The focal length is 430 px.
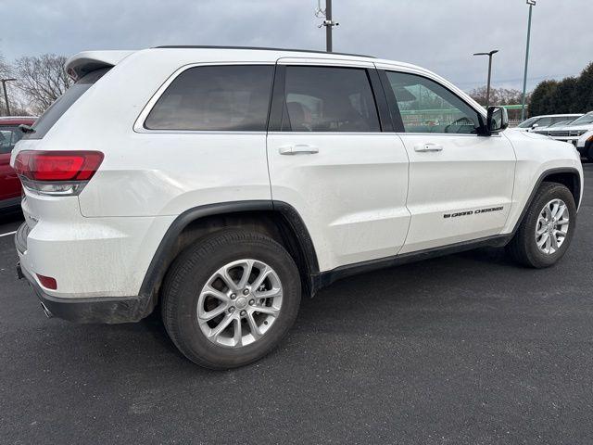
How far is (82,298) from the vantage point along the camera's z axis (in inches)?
85.4

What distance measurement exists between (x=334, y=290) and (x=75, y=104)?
8.03ft

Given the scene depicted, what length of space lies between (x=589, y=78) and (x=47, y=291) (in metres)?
38.0

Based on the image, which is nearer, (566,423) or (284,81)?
(566,423)

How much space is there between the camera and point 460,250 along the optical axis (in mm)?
3533

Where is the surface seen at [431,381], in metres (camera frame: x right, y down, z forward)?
(0.76, 0.90, 2.41)

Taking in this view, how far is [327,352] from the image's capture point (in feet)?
8.96

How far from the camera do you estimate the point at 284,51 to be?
9.02ft

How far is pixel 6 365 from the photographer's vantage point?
266 centimetres

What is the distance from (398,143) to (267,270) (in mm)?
1281

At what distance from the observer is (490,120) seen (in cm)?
342

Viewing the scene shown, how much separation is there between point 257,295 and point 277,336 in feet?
1.04

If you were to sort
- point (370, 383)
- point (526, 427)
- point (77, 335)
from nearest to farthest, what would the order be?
point (526, 427), point (370, 383), point (77, 335)

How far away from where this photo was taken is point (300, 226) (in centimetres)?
258

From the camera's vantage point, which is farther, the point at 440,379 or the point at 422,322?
the point at 422,322

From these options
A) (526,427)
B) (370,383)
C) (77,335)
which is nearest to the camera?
(526,427)

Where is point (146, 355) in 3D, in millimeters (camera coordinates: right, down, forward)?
(-961, 854, 2740)

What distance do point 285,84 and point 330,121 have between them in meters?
0.37

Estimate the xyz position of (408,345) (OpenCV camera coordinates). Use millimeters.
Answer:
(731, 804, 2793)

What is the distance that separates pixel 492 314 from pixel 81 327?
120 inches

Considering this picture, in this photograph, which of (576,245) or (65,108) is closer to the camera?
(65,108)

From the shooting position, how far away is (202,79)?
2414 mm

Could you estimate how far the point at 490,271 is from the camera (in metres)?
4.12
